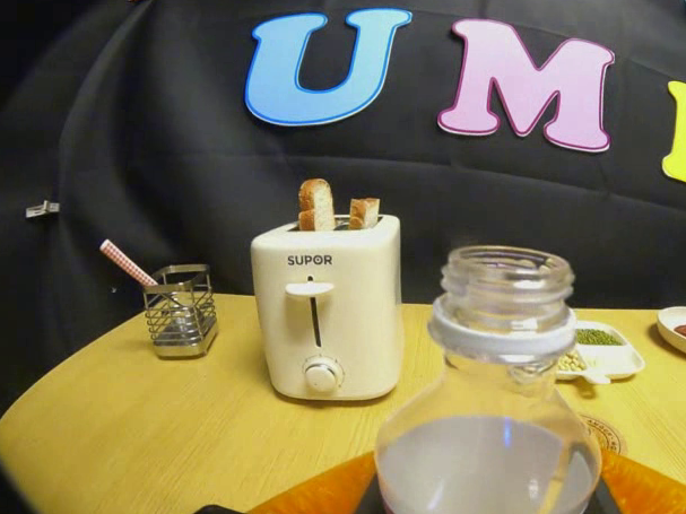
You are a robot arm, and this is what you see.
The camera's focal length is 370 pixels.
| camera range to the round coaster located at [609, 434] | 7.9 inches |
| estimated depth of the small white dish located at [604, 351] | 13.0 inches |
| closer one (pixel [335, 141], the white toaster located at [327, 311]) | the white toaster located at [327, 311] |
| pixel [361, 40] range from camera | 23.3 inches |
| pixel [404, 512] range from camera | 3.1 inches |
